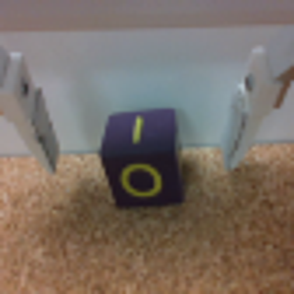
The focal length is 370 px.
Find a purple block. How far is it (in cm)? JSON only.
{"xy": [141, 155], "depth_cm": 16.3}
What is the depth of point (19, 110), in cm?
14.6
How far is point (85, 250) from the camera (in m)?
0.168
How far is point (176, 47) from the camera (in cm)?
17.9
